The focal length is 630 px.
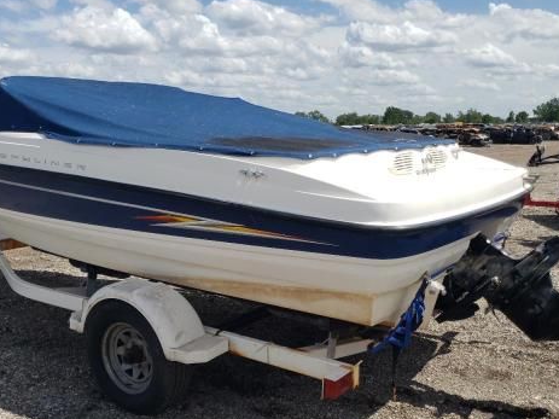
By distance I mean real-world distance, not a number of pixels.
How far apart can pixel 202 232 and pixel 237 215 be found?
28 cm

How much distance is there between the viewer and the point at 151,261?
12.4 feet

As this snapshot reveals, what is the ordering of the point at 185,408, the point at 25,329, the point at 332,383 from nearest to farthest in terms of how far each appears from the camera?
the point at 332,383 < the point at 185,408 < the point at 25,329

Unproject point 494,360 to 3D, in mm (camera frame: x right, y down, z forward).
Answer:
(1499, 1054, 4388)

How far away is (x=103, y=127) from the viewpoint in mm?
3981

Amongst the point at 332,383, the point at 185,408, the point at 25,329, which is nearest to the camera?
the point at 332,383

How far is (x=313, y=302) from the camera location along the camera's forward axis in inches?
128

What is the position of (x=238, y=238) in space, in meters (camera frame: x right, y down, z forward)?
(-0.22, 0.15, 3.28)

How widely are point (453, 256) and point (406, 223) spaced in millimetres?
705

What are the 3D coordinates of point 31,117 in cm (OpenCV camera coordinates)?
(-167, -62, 424)

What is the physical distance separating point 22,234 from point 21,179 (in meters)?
0.62

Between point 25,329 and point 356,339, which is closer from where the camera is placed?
point 356,339

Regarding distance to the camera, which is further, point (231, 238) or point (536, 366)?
point (536, 366)

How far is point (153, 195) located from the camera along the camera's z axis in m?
3.53

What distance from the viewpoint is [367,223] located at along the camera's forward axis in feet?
9.58

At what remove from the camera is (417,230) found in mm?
3036

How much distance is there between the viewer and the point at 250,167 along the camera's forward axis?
3211 mm

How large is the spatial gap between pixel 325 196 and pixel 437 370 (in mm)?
1875

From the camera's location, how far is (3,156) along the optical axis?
4319 mm

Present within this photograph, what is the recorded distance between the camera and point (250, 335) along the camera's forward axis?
486 cm

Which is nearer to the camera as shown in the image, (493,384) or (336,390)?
(336,390)

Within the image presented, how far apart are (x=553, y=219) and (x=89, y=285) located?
7918 mm

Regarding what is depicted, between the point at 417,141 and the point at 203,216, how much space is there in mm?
1552
